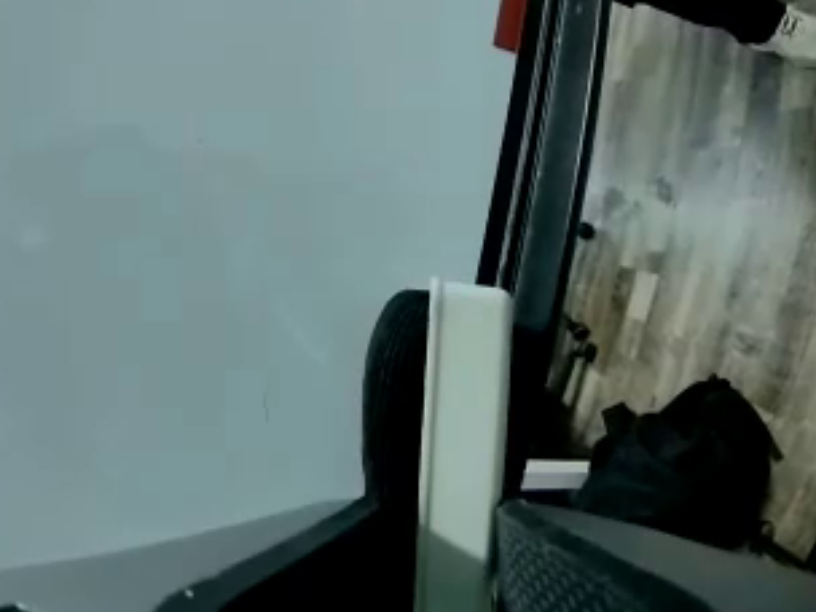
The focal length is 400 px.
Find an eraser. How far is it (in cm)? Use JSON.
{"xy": [449, 468], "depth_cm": 9.6}
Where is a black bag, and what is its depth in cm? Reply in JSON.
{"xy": [683, 457], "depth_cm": 59.3}
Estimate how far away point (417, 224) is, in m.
0.13
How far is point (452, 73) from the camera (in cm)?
12.4
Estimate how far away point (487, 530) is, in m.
0.10
